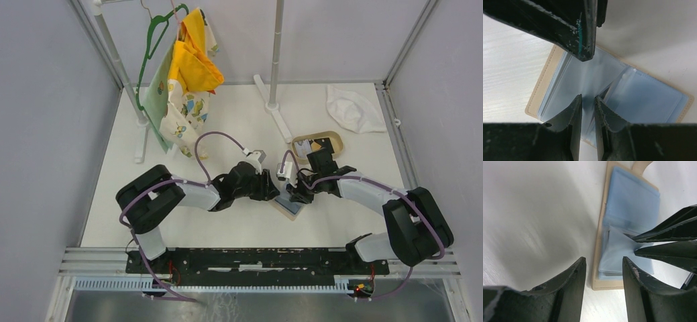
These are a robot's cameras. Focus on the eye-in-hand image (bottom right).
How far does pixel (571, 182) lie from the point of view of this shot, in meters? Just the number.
0.153
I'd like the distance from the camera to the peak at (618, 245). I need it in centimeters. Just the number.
17.8
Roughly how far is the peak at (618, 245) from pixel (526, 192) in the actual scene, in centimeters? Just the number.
11.3
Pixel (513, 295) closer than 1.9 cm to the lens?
no
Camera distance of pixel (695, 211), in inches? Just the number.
5.1
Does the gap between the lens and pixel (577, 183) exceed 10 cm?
yes
